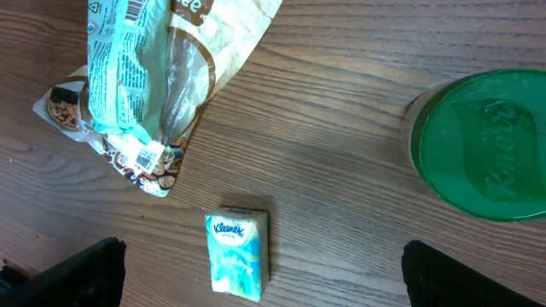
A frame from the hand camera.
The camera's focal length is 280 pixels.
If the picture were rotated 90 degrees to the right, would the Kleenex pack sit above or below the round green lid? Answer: above
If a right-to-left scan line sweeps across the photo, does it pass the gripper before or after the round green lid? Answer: after
